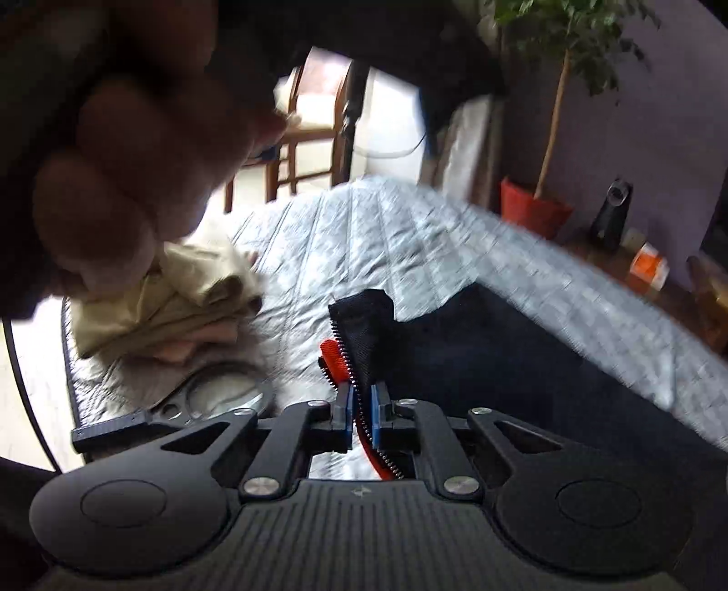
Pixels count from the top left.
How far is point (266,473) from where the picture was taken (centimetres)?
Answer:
6.0 cm
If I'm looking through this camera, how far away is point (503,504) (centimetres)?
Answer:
4.9 cm
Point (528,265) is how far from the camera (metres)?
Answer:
0.470 m
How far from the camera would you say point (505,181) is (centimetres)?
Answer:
95.1 cm
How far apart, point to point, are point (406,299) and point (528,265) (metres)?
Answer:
0.235 m
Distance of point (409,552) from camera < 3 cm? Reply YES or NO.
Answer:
NO
